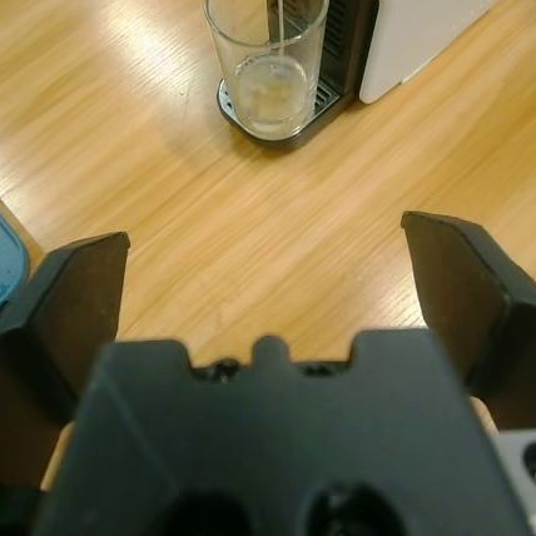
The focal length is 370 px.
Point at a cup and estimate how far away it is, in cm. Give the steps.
Location: (268, 54)
Edge pixels: (213, 39), (320, 53)
Size in the image = sqrt((320 - 213)^2 + (53 - 39)^2) = 108 px
Physical size ≈ 6.6 cm
Distance = focal length * physical size / size in the image = 370 * 6.6 / 108 = 22.6 cm
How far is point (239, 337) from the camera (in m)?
0.261
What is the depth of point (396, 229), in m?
0.279
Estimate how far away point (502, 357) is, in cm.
8.0
